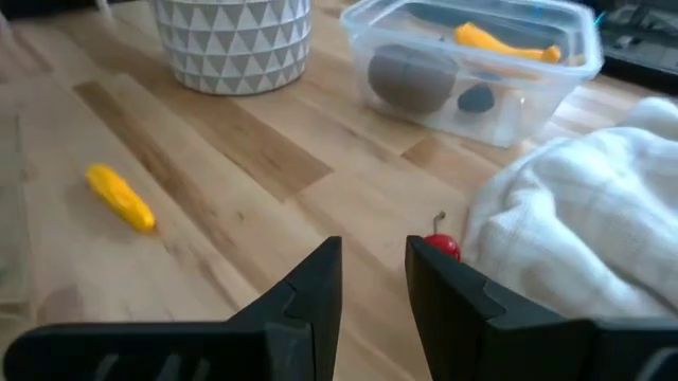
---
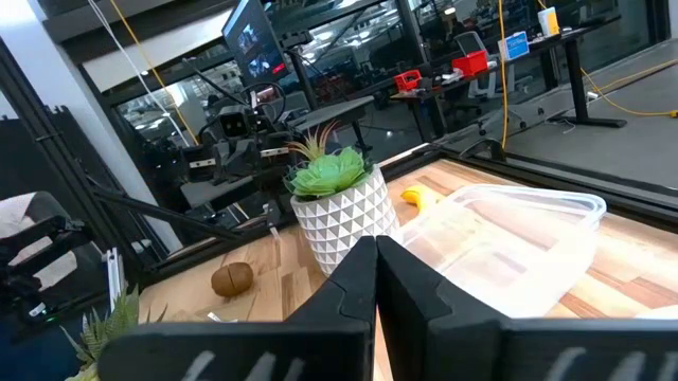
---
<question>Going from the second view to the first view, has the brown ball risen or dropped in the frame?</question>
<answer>Risen</answer>
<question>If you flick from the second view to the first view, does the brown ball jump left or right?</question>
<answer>Right</answer>
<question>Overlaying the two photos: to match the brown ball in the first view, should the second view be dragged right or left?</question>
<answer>Right</answer>
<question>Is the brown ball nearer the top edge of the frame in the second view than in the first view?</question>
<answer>No</answer>
